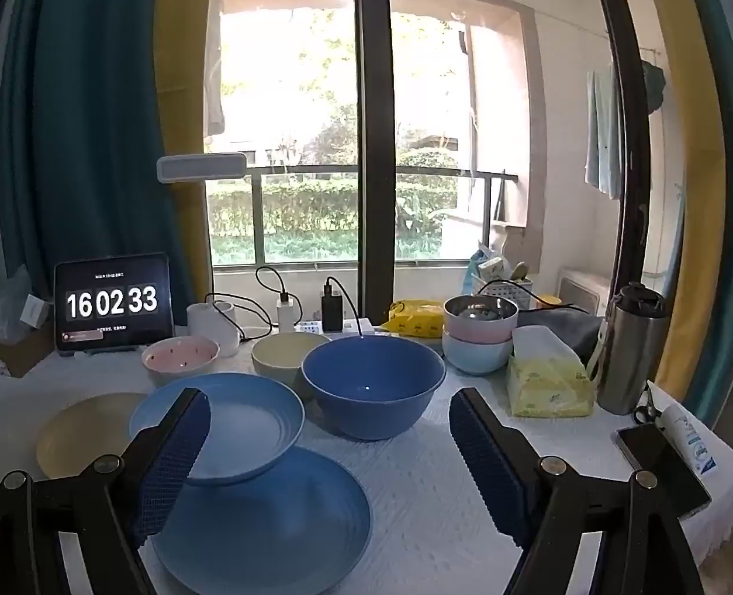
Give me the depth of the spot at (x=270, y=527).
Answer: That's 0.26m.
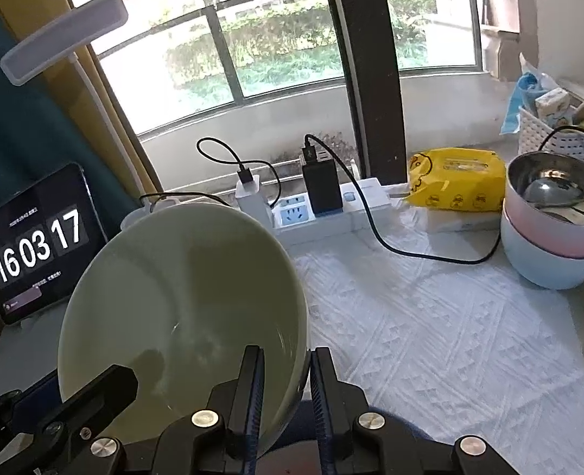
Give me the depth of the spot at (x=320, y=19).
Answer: That's 1.53m.
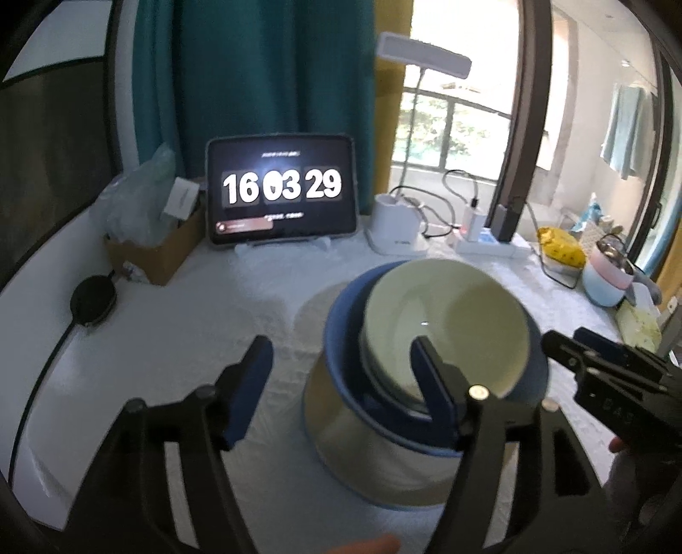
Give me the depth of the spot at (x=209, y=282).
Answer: That's 0.33m.
